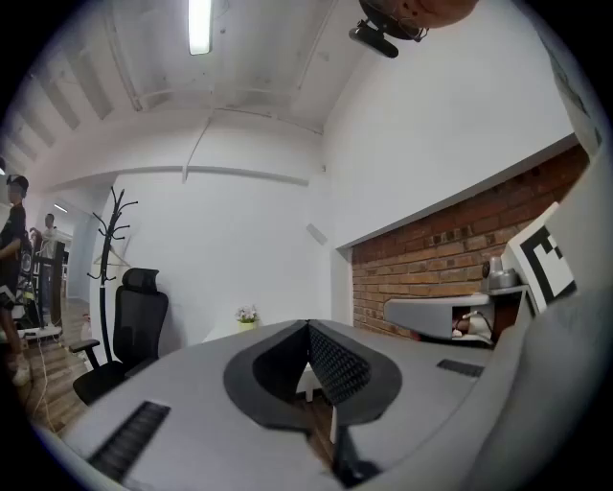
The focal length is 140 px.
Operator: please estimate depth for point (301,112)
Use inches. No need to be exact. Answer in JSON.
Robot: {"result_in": 64}
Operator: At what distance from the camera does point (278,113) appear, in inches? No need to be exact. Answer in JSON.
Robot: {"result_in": 63}
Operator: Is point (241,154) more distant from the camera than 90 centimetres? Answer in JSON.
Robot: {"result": true}
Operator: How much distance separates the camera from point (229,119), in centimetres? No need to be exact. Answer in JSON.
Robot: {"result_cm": 139}
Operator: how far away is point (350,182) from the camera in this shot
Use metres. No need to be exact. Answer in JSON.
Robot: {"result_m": 1.14}
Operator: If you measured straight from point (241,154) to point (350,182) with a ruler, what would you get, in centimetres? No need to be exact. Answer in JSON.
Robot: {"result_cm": 117}
